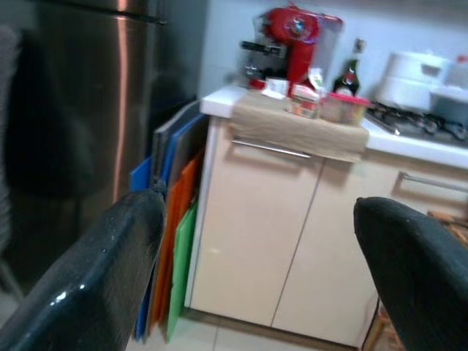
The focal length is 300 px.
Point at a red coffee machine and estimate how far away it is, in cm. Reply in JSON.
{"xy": [291, 28], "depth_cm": 94.0}
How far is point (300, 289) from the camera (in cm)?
92.6
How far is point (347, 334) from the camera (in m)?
0.98
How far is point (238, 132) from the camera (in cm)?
74.6
